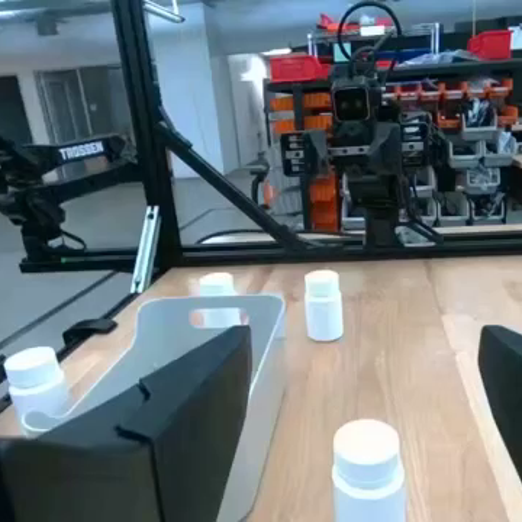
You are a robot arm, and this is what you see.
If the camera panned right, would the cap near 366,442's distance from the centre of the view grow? No
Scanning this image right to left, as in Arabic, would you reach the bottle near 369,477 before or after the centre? Before
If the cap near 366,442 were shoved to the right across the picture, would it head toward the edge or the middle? The edge
